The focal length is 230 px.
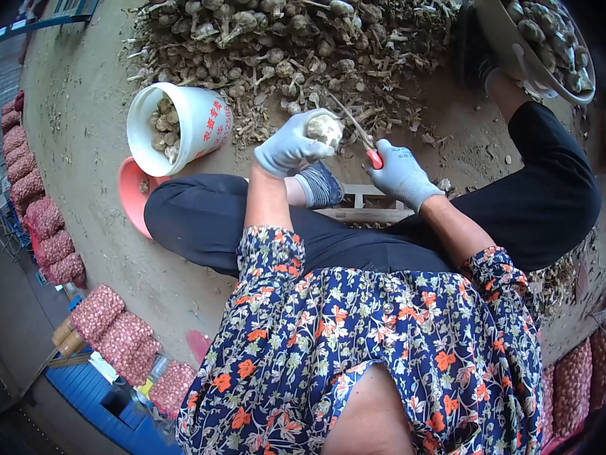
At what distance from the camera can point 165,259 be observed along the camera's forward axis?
43.84 inches

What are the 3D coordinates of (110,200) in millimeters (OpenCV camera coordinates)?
(-1176, -178, 1069)

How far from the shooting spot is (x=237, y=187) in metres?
0.444

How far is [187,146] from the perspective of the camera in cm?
47.8

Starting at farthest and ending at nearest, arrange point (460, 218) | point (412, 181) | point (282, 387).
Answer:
point (412, 181) → point (460, 218) → point (282, 387)

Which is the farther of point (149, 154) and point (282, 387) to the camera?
point (149, 154)

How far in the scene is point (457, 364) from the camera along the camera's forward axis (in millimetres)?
154

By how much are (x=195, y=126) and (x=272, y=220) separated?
0.334m

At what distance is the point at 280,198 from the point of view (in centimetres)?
35.8

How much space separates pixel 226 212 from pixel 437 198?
0.332 meters

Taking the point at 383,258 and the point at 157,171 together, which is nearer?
the point at 383,258

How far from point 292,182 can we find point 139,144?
484 millimetres

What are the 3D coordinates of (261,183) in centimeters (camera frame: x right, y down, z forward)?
(-6.2, -6.6, 34.4)

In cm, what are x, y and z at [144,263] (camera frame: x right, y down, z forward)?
(-100.5, 22.0, 122.3)

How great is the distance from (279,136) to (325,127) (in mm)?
70

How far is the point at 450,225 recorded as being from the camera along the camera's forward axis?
0.277 meters

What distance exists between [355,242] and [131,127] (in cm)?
66.7

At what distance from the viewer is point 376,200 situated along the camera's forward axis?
0.634 meters

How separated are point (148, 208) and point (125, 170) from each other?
67.0cm

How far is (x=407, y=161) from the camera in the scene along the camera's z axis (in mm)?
322

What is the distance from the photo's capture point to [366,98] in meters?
0.505

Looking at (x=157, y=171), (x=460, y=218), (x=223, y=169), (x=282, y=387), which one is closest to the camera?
(x=282, y=387)

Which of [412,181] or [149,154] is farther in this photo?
[149,154]
